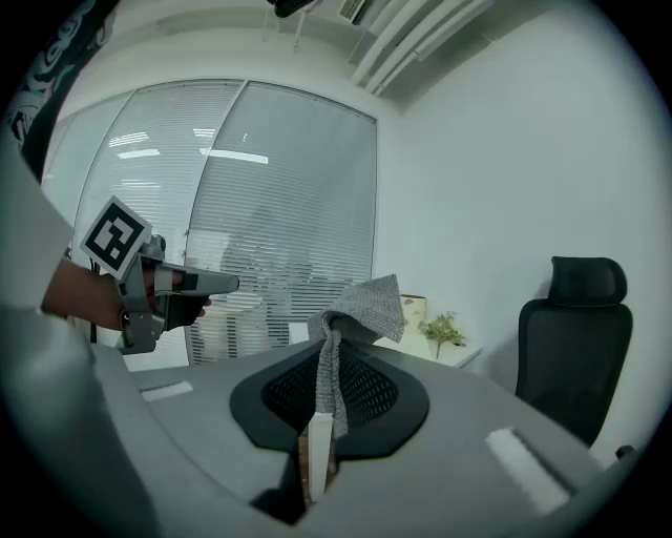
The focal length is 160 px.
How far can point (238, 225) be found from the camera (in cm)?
75.3

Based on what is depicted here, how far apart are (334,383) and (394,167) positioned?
1.478 metres

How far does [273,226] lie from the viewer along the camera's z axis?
0.821 metres

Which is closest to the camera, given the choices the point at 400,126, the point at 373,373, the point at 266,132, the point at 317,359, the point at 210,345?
the point at 373,373

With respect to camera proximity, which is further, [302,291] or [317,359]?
[302,291]

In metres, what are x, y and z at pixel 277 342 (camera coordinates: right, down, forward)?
(-0.324, 0.443, 0.816)

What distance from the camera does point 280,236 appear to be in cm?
83.5

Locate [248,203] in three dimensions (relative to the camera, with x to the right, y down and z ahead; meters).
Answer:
(-0.471, -0.330, 0.770)

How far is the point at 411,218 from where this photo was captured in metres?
1.039

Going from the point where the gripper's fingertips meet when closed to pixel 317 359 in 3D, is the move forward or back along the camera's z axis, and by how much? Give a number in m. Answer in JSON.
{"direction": "back", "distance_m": 0.019}

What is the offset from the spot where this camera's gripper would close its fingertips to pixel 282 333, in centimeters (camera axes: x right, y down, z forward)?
(-28.7, 34.1, 72.3)

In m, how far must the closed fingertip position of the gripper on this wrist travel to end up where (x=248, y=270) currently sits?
0.802

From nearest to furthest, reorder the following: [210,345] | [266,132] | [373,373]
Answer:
1. [373,373]
2. [210,345]
3. [266,132]

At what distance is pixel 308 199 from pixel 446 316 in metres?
0.994

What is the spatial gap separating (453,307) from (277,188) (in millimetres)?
1175

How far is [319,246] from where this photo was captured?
918 mm

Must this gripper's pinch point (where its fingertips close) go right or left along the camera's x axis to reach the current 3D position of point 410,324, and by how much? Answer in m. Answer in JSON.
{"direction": "right", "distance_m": 0.420}

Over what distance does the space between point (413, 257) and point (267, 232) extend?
92.6 centimetres

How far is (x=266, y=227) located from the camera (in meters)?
0.806

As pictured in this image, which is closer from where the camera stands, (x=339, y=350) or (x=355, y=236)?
(x=339, y=350)

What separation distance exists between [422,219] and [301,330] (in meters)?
0.996

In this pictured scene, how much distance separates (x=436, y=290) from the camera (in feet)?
2.729

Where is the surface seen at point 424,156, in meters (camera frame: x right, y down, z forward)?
(0.639, -0.769, 0.911)

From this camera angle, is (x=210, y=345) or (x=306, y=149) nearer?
(x=210, y=345)

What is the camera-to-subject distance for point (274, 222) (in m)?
0.822

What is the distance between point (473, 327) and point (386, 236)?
0.743 metres

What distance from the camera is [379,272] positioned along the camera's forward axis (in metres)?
1.019
